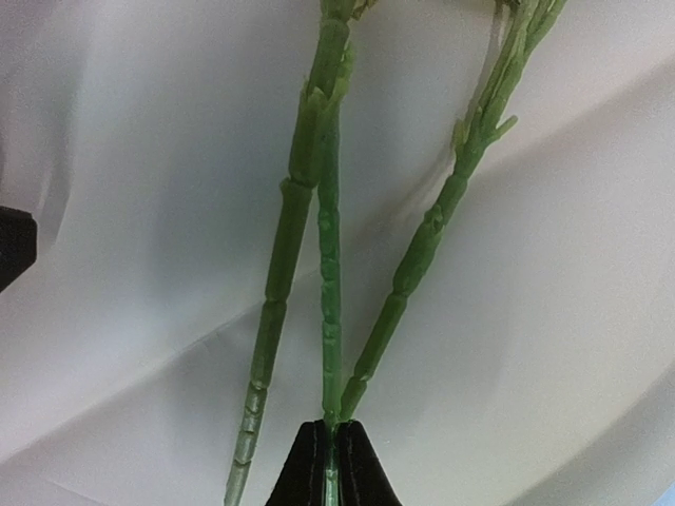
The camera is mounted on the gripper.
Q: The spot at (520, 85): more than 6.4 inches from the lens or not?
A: no
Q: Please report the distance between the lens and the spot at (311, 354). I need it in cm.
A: approximately 11.1 centimeters
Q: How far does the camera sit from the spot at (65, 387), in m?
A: approximately 0.106 meters
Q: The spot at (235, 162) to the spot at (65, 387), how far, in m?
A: approximately 0.106 meters
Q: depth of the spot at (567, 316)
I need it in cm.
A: approximately 11.5 centimeters
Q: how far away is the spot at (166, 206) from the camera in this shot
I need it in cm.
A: approximately 10.3 centimeters
